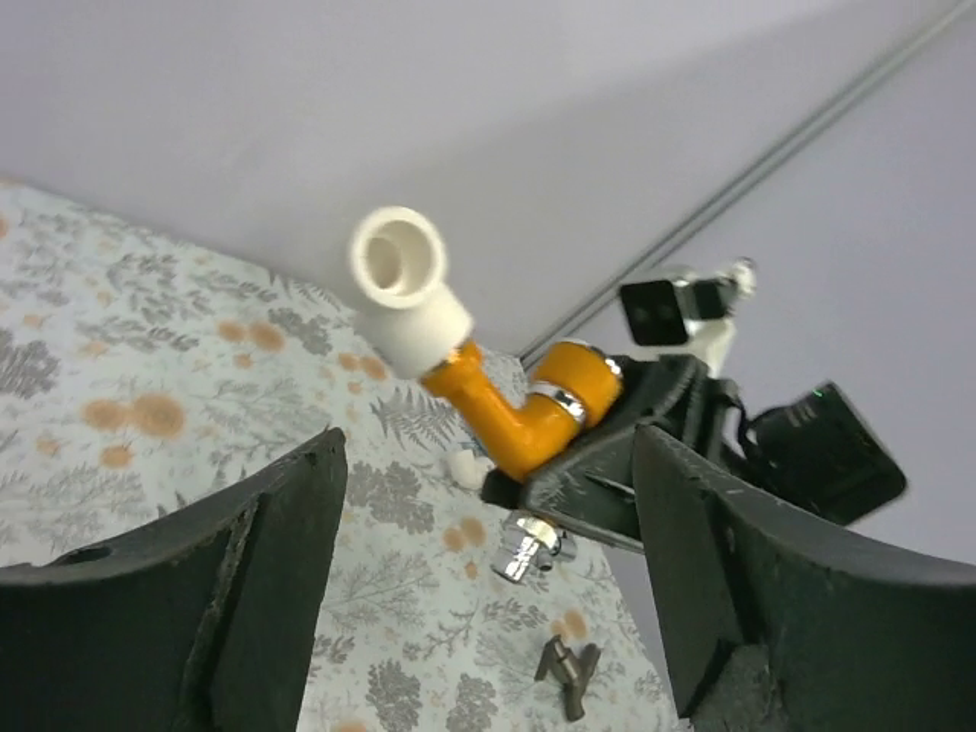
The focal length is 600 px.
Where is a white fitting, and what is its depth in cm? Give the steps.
Position in the image: (412, 319)
Opposite edges: (357, 309), (445, 275)
Size in the image = sqrt((445 - 357)**2 + (309 - 275)**2) = 94 px
Real size ~ 3.2 cm
Depth = focal length * real size / size in the image = 600 * 3.2 / 94 = 20.4 cm
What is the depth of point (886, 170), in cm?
80.6
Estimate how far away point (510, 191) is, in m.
0.783
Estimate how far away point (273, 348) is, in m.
0.658
